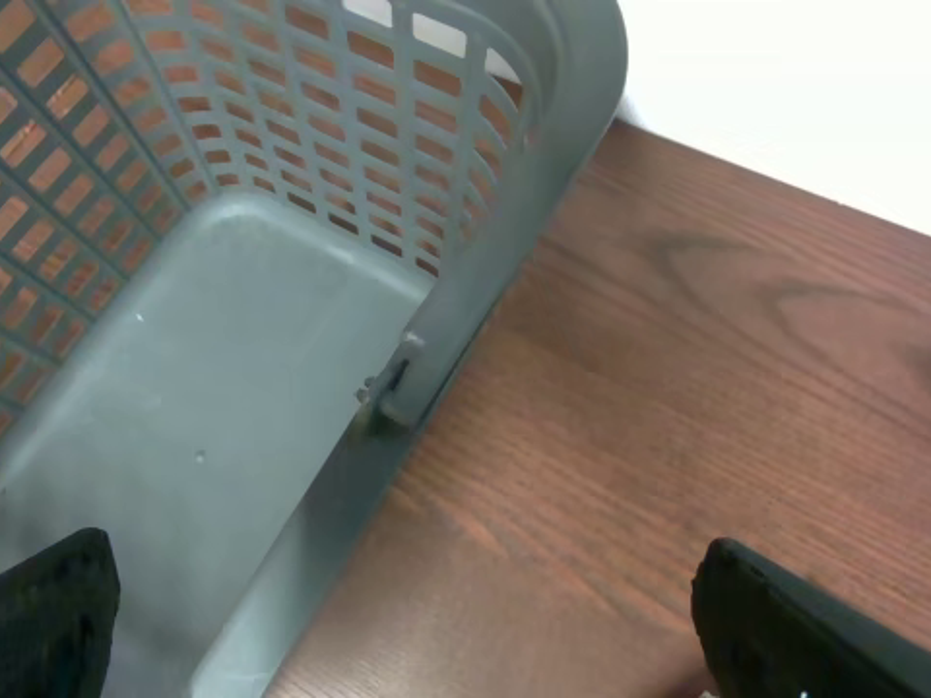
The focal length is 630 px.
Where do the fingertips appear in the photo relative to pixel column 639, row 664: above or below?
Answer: Above
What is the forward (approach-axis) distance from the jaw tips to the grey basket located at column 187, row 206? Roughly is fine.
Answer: Roughly 38 cm
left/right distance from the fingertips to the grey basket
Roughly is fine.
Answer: Left: 17 cm
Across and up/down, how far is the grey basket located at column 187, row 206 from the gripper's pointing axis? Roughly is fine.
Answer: Left: 17 cm; down: 4 cm
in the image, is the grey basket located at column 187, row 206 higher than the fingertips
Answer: Yes
